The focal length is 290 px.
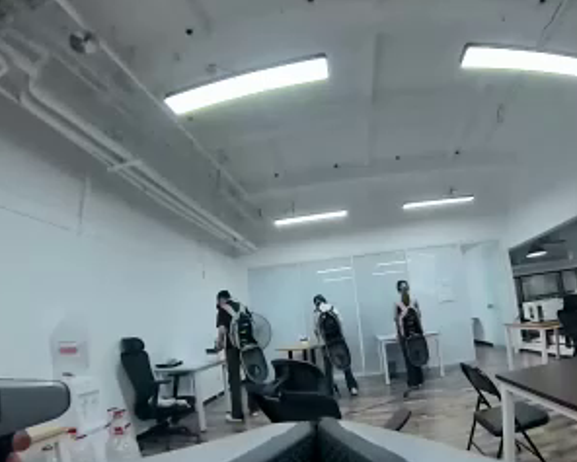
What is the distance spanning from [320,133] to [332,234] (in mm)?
2454

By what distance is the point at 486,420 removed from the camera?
156.4 centimetres

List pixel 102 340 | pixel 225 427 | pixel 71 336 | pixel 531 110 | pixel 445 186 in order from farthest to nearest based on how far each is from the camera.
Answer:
pixel 445 186
pixel 531 110
pixel 225 427
pixel 102 340
pixel 71 336

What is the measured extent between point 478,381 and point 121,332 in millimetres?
3648

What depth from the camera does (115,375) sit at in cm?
288.8

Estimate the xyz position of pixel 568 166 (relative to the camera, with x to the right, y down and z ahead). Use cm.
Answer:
(459.5, -125.1, 379.8)

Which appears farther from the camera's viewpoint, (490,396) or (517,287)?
(517,287)

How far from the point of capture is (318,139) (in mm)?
5159

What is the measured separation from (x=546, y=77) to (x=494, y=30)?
1.393 meters

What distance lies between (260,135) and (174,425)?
4360 mm

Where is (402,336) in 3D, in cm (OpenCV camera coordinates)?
(177.2, 161.4, 421.6)

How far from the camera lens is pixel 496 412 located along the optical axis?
1651 millimetres

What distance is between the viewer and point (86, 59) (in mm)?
2400

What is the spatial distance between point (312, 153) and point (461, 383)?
4753mm

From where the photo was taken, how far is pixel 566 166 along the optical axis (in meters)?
3.847

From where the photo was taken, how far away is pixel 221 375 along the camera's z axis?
18.091 ft

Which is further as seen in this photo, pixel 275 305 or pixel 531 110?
pixel 275 305

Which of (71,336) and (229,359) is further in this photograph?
(229,359)

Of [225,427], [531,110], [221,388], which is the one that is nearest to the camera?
[225,427]

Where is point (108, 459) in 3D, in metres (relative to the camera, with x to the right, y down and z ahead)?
(-1.453, 1.703, 1.727)

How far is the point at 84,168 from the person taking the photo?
3.153 m

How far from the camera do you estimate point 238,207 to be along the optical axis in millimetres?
6330

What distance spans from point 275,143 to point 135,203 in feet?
8.206
